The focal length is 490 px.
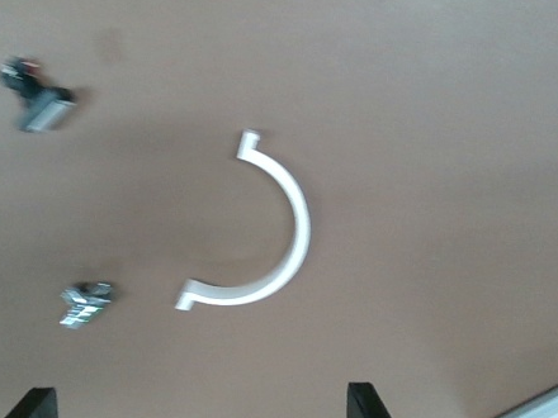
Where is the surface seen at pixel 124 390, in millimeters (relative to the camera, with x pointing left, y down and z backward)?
(174, 205, -539)

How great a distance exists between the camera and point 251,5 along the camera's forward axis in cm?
42.8

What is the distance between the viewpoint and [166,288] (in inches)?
19.83

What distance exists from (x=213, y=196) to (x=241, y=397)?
0.767 feet

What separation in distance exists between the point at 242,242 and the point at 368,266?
0.422 ft

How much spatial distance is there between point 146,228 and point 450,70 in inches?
12.64

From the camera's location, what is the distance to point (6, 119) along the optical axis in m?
0.447

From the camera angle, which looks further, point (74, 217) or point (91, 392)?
point (91, 392)

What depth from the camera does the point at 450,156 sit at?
47.4 cm

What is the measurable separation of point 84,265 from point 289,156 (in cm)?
23.9

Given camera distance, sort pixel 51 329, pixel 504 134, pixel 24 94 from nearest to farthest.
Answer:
pixel 24 94 → pixel 504 134 → pixel 51 329

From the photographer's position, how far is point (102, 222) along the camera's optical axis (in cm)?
48.0

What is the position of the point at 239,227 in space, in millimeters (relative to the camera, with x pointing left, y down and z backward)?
(40, 18, -487)

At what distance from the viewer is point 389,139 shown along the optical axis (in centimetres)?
46.7

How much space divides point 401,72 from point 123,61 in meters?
0.251

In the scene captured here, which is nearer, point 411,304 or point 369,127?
point 369,127

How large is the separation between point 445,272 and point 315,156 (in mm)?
180

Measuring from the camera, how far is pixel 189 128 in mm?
457

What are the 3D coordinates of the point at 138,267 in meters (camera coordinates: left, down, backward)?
(0.145, 0.061, -0.496)

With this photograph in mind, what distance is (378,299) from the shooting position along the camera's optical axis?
516mm

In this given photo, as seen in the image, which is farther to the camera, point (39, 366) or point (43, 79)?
point (39, 366)

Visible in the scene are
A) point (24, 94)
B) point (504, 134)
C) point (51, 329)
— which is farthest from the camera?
point (51, 329)

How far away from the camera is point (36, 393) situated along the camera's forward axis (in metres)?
0.138
